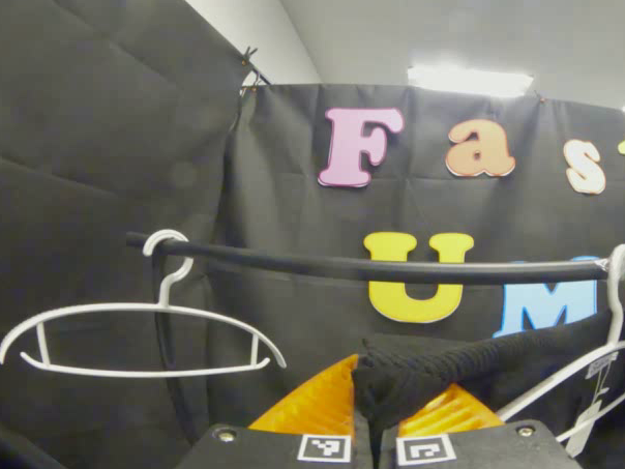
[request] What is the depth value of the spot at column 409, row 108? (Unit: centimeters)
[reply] About 110.0 cm.
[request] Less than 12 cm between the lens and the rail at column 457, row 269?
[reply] No.
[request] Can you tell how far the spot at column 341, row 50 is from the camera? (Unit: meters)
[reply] About 2.620 m.
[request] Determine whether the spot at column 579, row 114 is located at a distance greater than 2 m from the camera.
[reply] No.
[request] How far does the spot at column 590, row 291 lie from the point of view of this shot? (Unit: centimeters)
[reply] About 74.9 cm.
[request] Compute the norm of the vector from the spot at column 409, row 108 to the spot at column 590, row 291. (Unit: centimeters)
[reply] About 98.3 cm.
